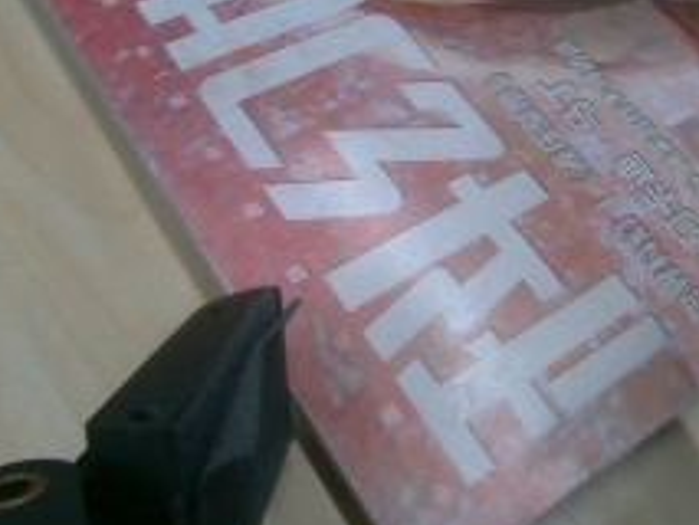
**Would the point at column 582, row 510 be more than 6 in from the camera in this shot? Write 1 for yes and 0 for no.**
0

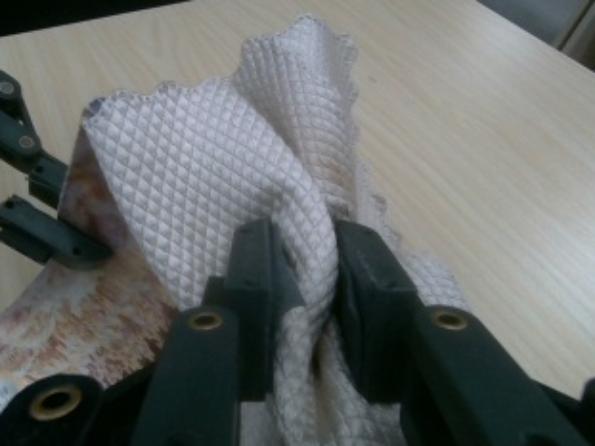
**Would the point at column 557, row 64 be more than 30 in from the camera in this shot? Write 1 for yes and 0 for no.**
0

